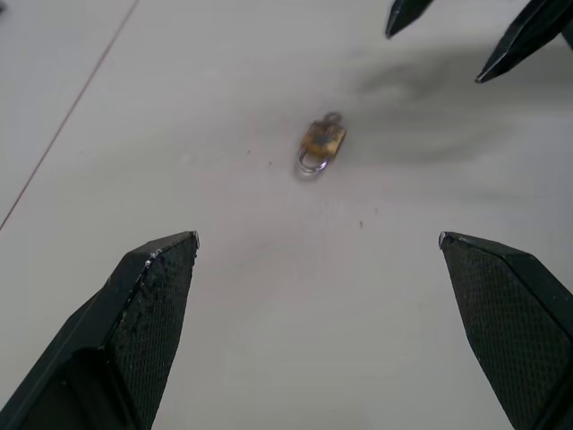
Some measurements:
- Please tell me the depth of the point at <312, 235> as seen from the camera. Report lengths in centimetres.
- It's 17.9 centimetres away.
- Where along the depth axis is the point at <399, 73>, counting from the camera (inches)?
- Roughly 9.7 inches.
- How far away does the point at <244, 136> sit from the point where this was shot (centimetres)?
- That's 22.2 centimetres.
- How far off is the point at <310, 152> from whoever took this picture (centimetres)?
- The camera is 21.2 centimetres from the point at <310, 152>.
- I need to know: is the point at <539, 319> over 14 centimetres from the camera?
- no
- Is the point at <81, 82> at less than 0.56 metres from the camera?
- yes
